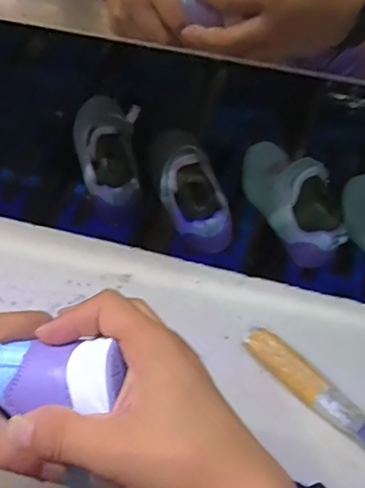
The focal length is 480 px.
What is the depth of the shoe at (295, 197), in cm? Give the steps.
Opposite edges: (251, 145), (333, 255)
Actual span across the line of sight ~ 16.1 cm
Apparent span = sqrt((333 - 251)**2 + (255 - 145)**2) = 137 px
Depth = focal length * actual span / apparent span = 480 * 16.1 / 137 = 56.4 cm
